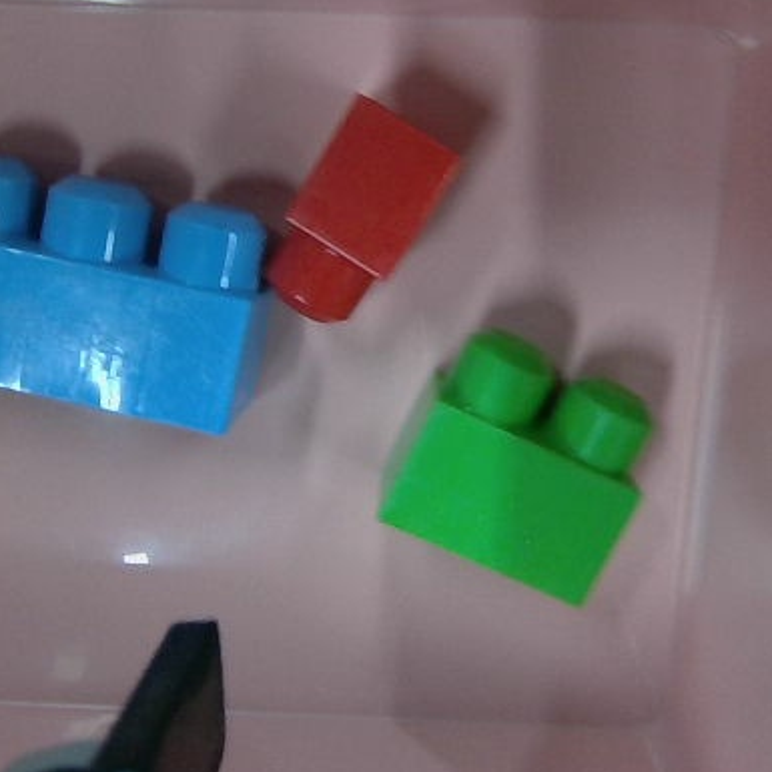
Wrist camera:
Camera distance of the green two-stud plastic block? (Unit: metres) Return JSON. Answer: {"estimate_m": 0.246}
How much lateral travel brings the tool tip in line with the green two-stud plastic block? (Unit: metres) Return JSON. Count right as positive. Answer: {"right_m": 0.008}
